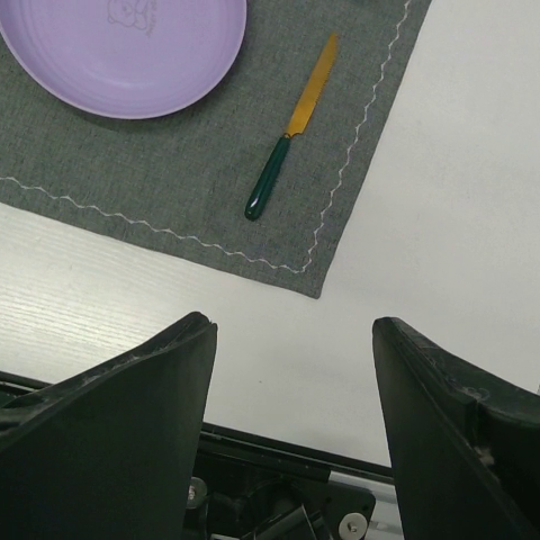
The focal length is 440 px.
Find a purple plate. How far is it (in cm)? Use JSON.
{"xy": [118, 59], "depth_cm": 37.8}
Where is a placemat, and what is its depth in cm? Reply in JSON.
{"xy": [163, 185], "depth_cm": 39.3}
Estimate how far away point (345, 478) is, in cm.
44.1
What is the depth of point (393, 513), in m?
0.45
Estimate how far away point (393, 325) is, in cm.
12.7
